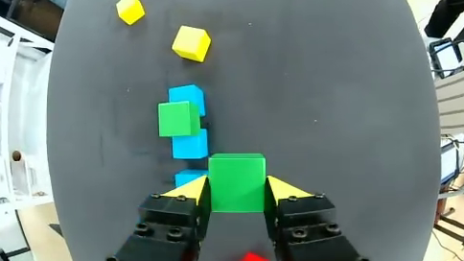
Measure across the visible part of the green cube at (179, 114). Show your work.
True size ≈ 2.9 cm
Opposite edges: (179, 102), (179, 135)
Size in pixels = 135 - 102 = 33 px
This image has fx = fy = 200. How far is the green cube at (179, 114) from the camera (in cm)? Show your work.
Distance from the camera = focal length × true size / size in pixels = 200 × 2.9 / 33 = 17.6 cm
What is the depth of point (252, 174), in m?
0.108
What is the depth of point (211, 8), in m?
0.248
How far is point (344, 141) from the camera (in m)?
0.203
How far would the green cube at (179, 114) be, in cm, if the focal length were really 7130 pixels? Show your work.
Distance from the camera = focal length × true size / size in pixels = 7130 × 2.9 / 33 = 626.6 cm
